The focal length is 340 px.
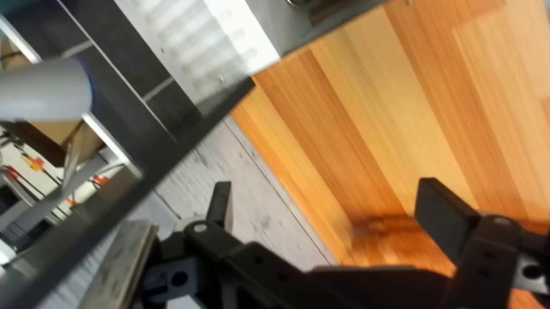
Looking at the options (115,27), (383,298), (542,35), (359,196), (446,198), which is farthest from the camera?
(359,196)

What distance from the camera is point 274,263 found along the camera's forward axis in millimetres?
88

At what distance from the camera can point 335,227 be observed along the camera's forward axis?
1.260ft

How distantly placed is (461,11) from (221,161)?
8.62 inches

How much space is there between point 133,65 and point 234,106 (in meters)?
0.106

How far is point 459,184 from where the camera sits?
11.49 inches

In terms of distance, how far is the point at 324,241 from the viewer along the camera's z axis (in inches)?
16.04

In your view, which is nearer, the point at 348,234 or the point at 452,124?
the point at 452,124

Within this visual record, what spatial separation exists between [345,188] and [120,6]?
27.4 centimetres

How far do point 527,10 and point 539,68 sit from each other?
0.039 metres

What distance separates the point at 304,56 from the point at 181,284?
0.684 feet

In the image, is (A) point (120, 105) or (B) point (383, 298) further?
(A) point (120, 105)

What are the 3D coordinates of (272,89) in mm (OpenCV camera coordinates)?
(-3, -58, 304)

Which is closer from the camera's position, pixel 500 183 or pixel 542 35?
pixel 542 35

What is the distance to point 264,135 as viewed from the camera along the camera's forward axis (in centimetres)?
34.0

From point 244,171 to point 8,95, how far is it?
0.659ft

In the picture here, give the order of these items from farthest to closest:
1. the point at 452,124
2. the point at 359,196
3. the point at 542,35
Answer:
the point at 359,196 > the point at 452,124 > the point at 542,35

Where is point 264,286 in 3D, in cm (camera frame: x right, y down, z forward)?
(-0.2, 3.1, 8.1)

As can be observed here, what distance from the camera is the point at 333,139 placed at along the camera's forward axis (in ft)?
1.021

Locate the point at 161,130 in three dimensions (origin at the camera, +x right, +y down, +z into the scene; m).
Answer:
(-0.105, -0.023, 0.312)

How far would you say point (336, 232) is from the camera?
15.24 inches

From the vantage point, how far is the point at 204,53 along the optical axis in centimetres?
30.7

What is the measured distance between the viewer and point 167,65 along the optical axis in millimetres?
330
